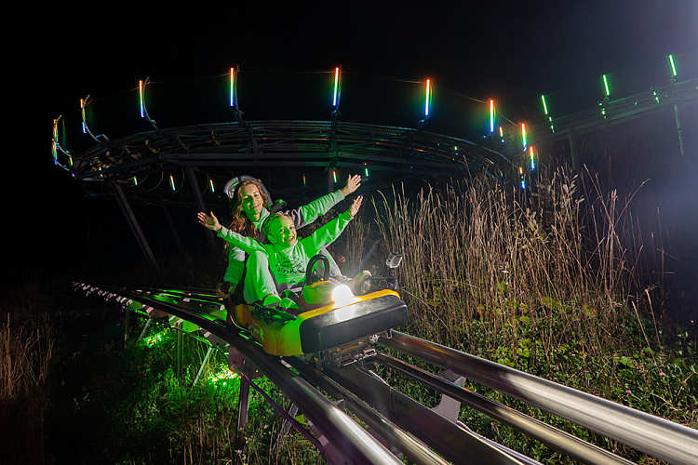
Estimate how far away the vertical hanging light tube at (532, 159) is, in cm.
468.8
